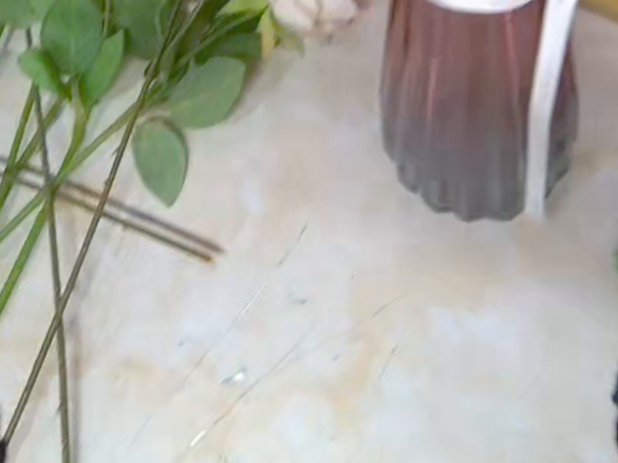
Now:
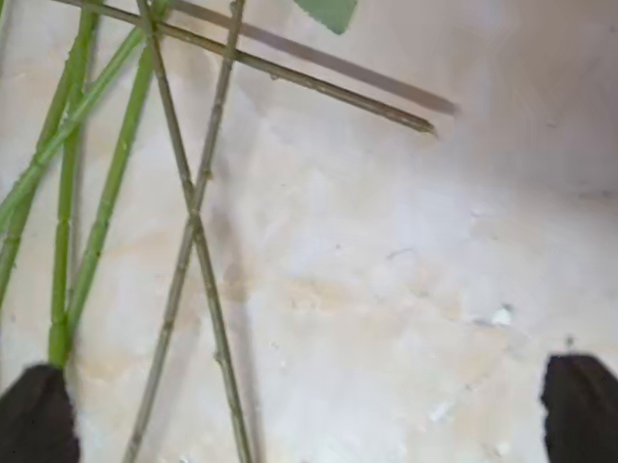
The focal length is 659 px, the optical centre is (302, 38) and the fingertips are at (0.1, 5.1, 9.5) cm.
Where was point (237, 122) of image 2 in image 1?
[95, 259]
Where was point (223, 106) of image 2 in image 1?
[88, 248]
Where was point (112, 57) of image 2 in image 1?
[17, 213]
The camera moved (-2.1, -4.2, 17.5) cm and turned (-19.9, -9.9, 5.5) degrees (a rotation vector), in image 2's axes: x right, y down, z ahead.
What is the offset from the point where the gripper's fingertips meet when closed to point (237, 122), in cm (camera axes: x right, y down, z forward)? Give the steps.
In image 1: (95, 259)
Lens distortion: small, but non-square pixels can throw off triangulation
Depth ~ 25.3 cm
Right of the camera ~ -2.5 cm
Down from the camera ~ 3.0 cm
From the fingertips = (right, down, depth) - fingertips = (-2.5, 3.0, 25.3) - (0.1, 5.1, 9.5) = (-2.6, -2.1, 15.8) cm
If I closed now, would that point be between the fingertips? no
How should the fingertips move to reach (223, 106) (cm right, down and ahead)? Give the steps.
In image 1: (88, 248)
Lens distortion: small, but non-square pixels can throw off triangulation
Depth ~ 24.1 cm
Right of the camera ~ -2.9 cm
Down from the camera ~ 2.3 cm
From the fingertips = (right, down, depth) - fingertips = (-2.9, 2.3, 24.1) - (0.1, 5.1, 9.5) = (-3.0, -2.8, 14.6) cm
If I closed now, would that point be between the fingertips? no
